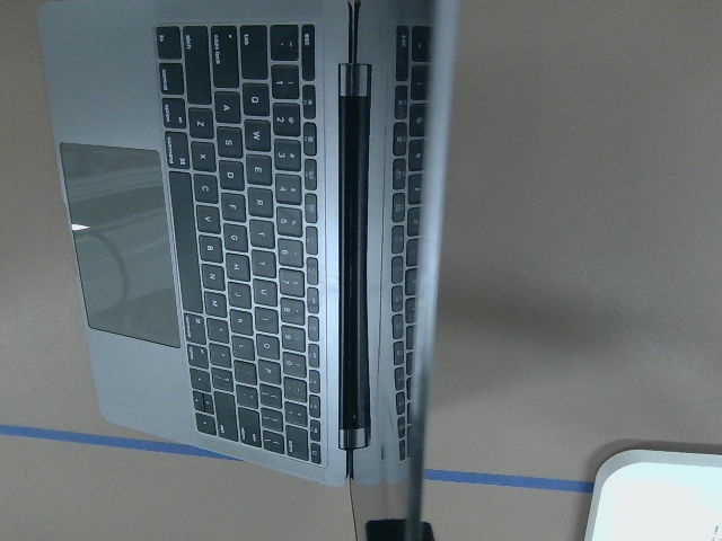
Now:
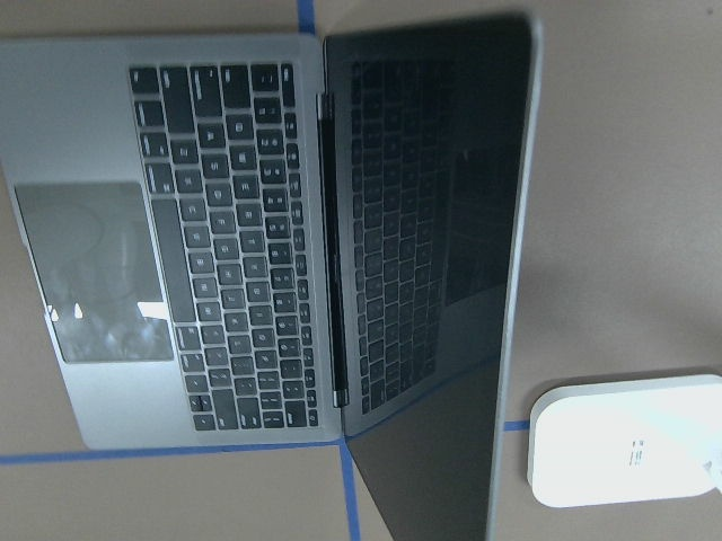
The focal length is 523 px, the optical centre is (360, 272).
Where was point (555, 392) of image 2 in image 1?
[628, 455]
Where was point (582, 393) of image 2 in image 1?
[661, 460]
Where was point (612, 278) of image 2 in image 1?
[710, 332]
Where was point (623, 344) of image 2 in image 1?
[715, 409]
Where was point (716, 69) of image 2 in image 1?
out of view
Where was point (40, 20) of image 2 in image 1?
out of view
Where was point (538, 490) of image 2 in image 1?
out of view
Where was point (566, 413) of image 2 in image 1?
[640, 479]
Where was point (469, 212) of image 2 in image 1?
moved
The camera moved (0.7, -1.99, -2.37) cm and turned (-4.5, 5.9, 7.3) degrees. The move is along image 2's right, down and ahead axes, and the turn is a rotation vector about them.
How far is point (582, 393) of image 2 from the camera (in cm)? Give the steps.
In image 1: (661, 460)
Lens distortion: small
Without the rotation = (661, 460) rotated by (4.5, -5.9, -7.3) degrees = (605, 373)
Parallax in x = 605 - 582 = 23 px
Pixels from centre = 605 - 360 = 245 px
Depth = (focal length * move right - pixels from centre * move ahead) / parallax = (523 * 0.7 - 245 * (-2.37)) / 23 = (366.1 - (-580.65)) / 23 = 946.75 / 23 = 41.2 cm
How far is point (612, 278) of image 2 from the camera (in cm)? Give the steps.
In image 1: (710, 332)
Lens distortion: small
Without the rotation = (710, 332) rotated by (4.5, -5.9, -7.3) degrees = (638, 250)
Parallax in y = 250 - 278 = -28 px
Pixels from centre = 250 - 272 = -22 px
Depth = (focal length * move down - pixels from centre * move ahead) / parallax = (523 * (-1.99) - (-22) * (-2.37)) / (-28) = (-1040.77 - 52.14) / (-28) = -1092.91 / (-28) = 39.0 cm
